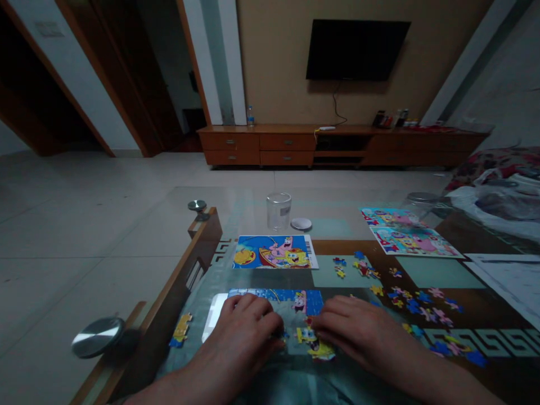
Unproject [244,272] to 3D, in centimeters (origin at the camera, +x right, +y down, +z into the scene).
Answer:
(-6.1, 22.7, 43.4)

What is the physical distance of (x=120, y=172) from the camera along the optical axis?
5.567 ft

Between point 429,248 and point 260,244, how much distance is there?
367mm

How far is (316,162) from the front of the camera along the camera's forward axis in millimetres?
1574

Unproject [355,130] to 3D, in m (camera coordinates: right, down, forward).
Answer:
(0.775, -0.868, 1.556)

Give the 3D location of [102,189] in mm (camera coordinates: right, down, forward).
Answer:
(-1329, -142, 1431)

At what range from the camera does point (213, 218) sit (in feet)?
2.006

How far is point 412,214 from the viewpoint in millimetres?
479

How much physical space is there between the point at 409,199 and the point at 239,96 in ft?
5.736

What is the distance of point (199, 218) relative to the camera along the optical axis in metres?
0.586

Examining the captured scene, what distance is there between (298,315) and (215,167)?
1.671 m

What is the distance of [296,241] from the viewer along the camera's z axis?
0.394 m

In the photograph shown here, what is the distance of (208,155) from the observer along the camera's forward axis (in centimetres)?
155.7

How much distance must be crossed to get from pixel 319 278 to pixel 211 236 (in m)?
0.374

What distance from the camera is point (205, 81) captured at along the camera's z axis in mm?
1412

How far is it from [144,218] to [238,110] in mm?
1397

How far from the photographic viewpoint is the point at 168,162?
6.331ft

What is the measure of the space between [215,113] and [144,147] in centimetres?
97.0
